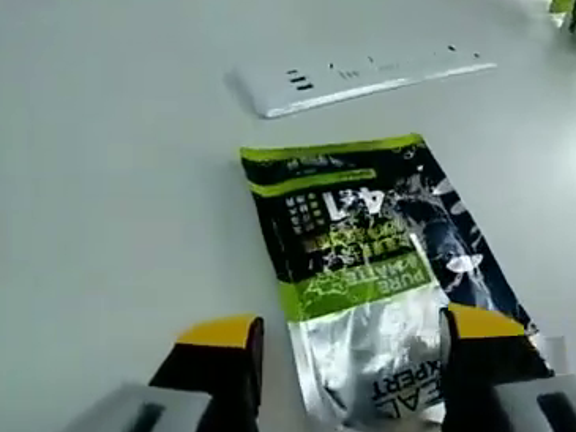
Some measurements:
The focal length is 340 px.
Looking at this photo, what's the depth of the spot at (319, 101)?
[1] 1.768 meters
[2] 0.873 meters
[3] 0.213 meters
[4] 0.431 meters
[3]
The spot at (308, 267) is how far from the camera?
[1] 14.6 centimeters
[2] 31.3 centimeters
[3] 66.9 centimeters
[1]
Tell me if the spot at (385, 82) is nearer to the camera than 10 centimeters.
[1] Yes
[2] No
[2]
